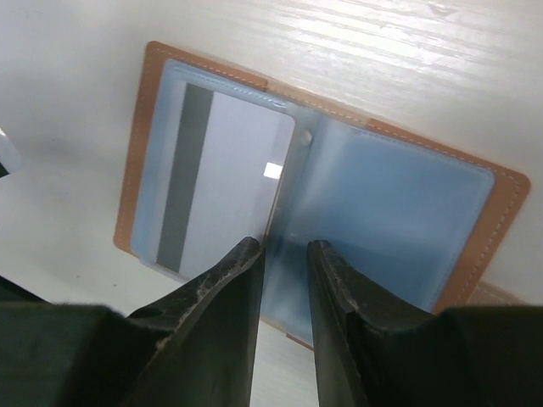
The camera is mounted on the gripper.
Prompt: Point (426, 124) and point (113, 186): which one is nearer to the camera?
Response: Point (426, 124).

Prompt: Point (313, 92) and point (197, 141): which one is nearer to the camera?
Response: Point (313, 92).

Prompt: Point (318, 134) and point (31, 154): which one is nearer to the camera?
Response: Point (318, 134).

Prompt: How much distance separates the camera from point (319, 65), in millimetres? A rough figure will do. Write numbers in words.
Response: One hundred thirty-eight millimetres.

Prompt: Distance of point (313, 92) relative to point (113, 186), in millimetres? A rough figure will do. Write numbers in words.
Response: One hundred eighteen millimetres.

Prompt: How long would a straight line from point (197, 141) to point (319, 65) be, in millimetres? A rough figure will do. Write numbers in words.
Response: Sixty-four millimetres.

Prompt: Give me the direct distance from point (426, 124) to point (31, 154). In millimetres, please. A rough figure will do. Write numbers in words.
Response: Two hundred fourteen millimetres.

